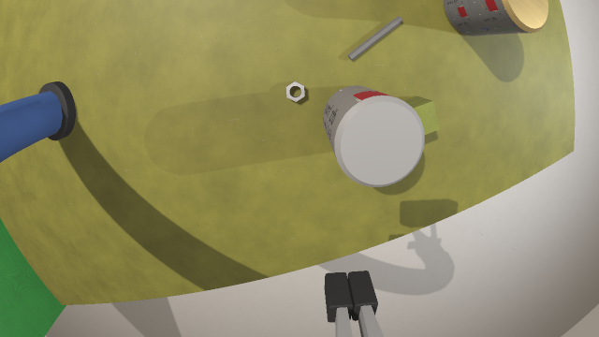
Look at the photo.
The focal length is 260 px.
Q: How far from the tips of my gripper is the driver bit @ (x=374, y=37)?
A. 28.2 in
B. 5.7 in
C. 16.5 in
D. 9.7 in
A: D.
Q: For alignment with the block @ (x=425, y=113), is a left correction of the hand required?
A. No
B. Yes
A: A.
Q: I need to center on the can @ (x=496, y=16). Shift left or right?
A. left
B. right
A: B.
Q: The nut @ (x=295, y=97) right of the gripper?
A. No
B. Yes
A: A.
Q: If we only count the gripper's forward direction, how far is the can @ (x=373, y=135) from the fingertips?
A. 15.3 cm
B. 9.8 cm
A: B.
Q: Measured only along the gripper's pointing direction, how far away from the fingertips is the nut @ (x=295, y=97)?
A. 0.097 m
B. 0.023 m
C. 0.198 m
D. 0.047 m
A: C.
